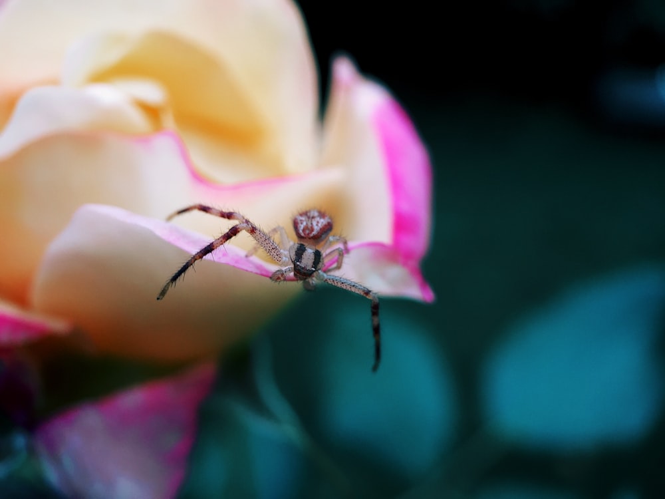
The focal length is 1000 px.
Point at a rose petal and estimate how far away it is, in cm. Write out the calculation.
Location: (131, 283)
Endpoints: (43, 263), (266, 317)
Span in the image = √((266 − 43)² + (317 − 263)²) = 229 px
Physical span ≈ 1.7 cm
Distance = focal length × physical span / span in the image = 1000 × 1.7 / 229 = 7.4 cm
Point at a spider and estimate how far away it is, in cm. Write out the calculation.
Location: (290, 256)
Endpoints: (175, 212), (376, 296)
Span in the image = √((376 − 175)² + (296 − 212)²) = 218 px
Physical span ≈ 2.1 cm
Distance = focal length × physical span / span in the image = 1000 × 2.1 / 218 = 9.6 cm
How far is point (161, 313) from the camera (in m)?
0.076
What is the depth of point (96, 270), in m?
0.073
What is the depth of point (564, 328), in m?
0.104
